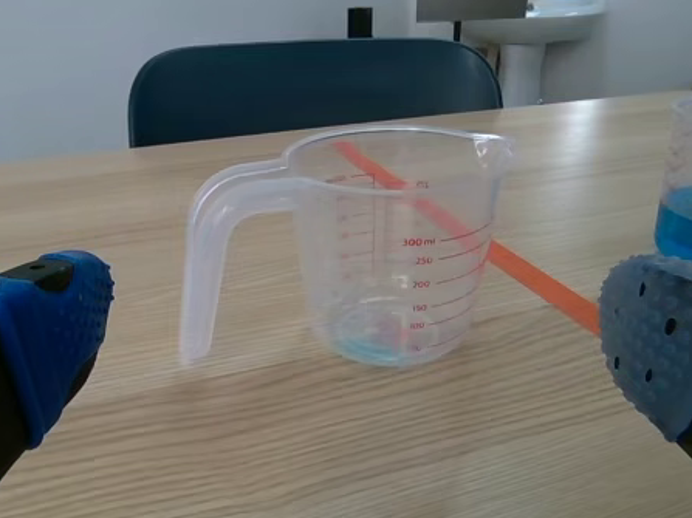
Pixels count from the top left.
The distance from the camera to point (x=160, y=190) is 47.8 centimeters.
The Euclidean distance from point (x=327, y=334) to point (x=79, y=266) measures 18.2 centimeters.
Behind point (x=79, y=266), at a greater camera distance, sits point (x=211, y=2), by 168.5 centimeters.
The 3D distance between point (x=160, y=190) and point (x=178, y=475) comes to 31.4 centimeters.
